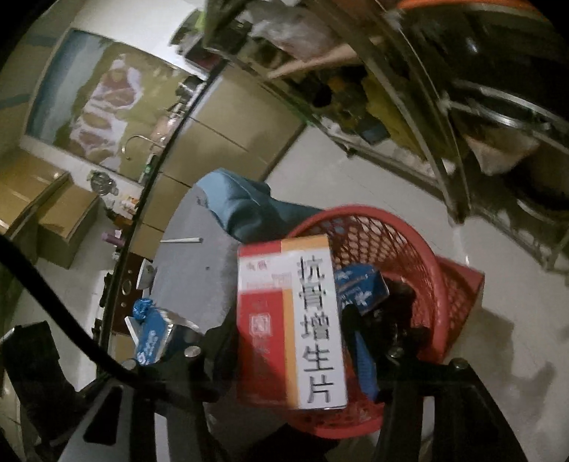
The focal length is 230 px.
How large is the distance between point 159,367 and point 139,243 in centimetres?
162.1

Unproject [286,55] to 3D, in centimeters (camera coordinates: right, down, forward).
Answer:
(0.3, -61.9, 63.1)

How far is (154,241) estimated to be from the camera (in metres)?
1.509

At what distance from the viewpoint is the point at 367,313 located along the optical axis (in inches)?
9.53

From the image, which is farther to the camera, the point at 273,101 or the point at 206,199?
the point at 273,101

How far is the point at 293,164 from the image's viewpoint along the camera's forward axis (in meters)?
1.502

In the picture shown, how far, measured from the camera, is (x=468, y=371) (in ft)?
0.167

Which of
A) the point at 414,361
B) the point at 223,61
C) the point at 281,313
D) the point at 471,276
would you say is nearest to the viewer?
the point at 414,361

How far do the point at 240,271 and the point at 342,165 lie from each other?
44.47 inches

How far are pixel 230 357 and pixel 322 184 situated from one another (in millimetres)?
1183

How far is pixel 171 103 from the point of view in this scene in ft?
5.263

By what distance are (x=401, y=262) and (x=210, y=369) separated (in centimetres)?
24.3

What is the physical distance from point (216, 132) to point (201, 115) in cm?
15.9

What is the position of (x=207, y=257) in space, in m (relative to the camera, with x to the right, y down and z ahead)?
(-0.120, 0.040, 0.341)

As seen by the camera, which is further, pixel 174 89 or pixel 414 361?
pixel 174 89

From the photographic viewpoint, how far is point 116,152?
164.2 cm

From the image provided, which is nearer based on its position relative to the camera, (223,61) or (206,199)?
(206,199)

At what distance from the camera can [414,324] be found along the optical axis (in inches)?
9.69

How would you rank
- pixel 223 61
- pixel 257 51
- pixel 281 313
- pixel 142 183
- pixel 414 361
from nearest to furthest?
pixel 414 361 → pixel 281 313 → pixel 257 51 → pixel 223 61 → pixel 142 183

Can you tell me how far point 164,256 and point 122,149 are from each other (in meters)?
1.668

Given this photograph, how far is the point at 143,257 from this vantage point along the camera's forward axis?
1.259 meters

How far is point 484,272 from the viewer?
0.476m

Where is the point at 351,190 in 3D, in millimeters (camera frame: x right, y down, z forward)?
(313, -193, 1027)
